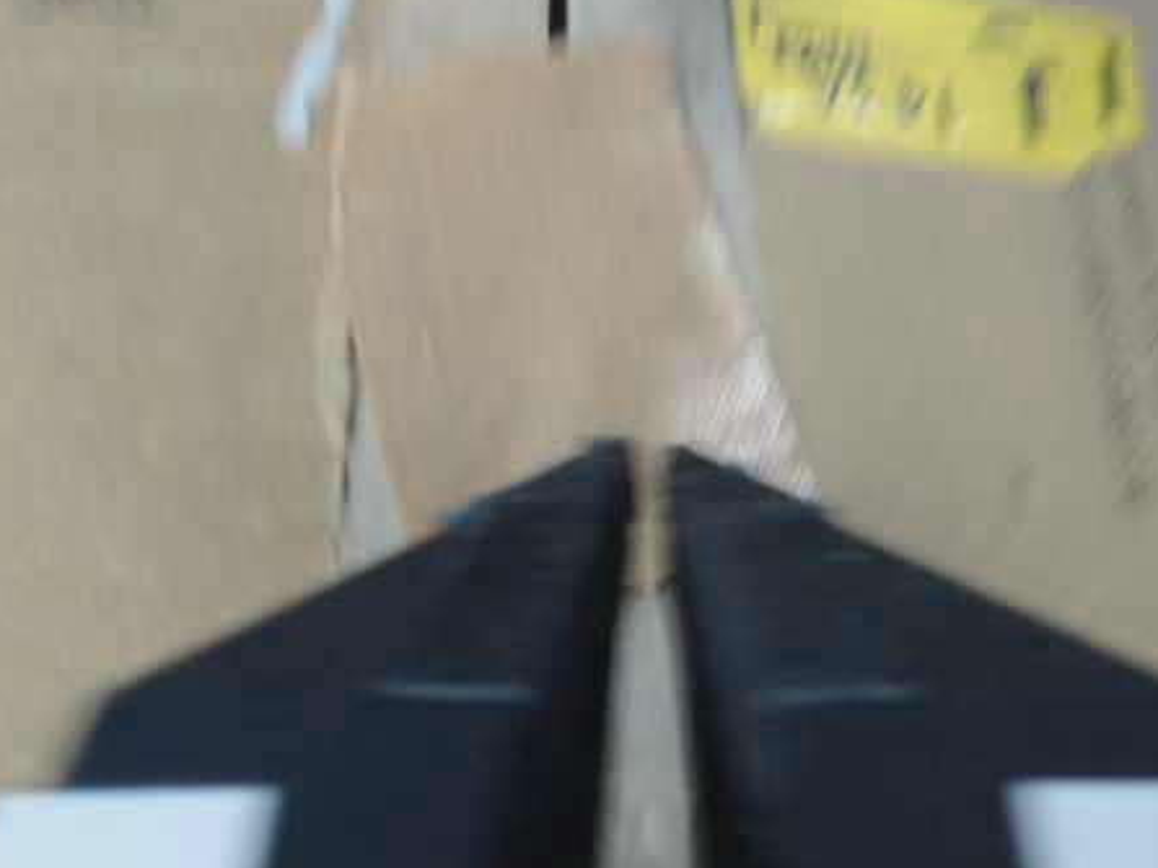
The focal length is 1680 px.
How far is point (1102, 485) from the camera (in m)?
0.209
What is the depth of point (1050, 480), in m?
0.209
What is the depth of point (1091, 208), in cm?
23.5
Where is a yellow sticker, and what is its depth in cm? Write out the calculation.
Pixel: (874, 60)
Edges: (737, 41), (1140, 95)
Span in the image = sqrt((1140 - 737)^2 + (95 - 41)^2) = 407 px
Physical span ≈ 6.1 cm
Distance from the camera = focal length * physical span / span in the image = 1680 * 6.1 / 407 = 25.2 cm
